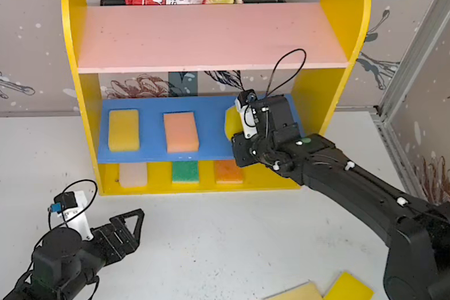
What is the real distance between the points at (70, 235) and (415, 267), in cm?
45.2
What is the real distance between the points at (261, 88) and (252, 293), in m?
0.594
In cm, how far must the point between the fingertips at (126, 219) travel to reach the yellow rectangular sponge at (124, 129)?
25.7
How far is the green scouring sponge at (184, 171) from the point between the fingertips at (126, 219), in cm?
30.9
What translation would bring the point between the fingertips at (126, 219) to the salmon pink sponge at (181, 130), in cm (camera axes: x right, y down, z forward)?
11.0, -17.6, 17.4
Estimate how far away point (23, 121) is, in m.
1.251
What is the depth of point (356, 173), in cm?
59.4
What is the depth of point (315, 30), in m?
0.810
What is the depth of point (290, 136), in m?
0.722
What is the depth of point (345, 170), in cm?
60.2
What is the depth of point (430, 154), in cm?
106.8
